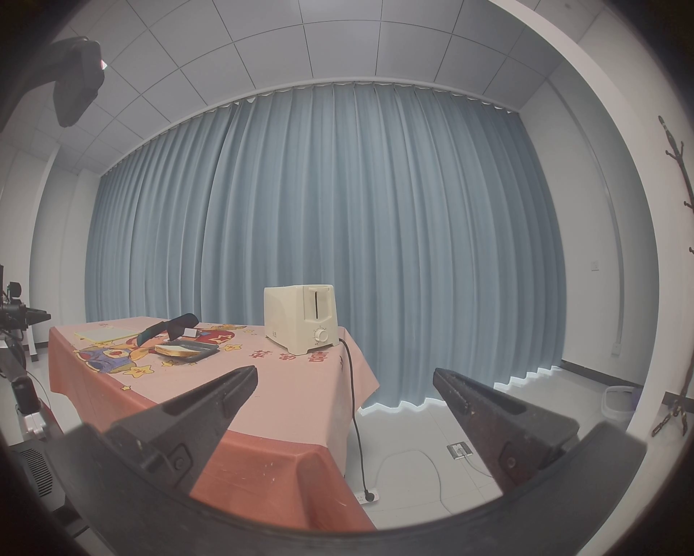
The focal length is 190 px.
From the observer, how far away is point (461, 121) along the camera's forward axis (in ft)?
3.44

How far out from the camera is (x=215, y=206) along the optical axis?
116.2 cm

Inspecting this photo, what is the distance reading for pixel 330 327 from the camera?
433mm

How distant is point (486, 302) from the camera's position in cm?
105.0

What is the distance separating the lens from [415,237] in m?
1.10

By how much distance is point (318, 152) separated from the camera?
117.3cm

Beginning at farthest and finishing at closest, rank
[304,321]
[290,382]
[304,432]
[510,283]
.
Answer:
1. [510,283]
2. [304,321]
3. [290,382]
4. [304,432]

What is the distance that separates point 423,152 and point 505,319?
4.135 feet

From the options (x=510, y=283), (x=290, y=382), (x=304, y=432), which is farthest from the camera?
(x=510, y=283)

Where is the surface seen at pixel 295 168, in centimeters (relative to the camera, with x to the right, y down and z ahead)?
(-36.7, -76.7, 118.4)

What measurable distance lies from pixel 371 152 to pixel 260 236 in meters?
0.93

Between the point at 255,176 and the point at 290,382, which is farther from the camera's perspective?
the point at 255,176

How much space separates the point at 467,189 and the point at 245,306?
5.549 ft

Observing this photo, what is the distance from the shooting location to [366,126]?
44.46 inches

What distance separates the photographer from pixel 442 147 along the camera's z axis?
1.05m

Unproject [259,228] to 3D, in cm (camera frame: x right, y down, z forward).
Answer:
(-59.0, -33.4, 117.4)

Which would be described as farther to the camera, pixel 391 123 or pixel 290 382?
pixel 391 123

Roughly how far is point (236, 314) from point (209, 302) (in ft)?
0.75

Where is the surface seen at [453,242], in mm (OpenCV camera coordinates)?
(661, -219, 1065)

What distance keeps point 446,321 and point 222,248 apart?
160.0 cm

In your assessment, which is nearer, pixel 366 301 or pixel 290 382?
pixel 290 382

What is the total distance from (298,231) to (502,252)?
4.481 ft

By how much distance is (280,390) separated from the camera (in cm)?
24.9
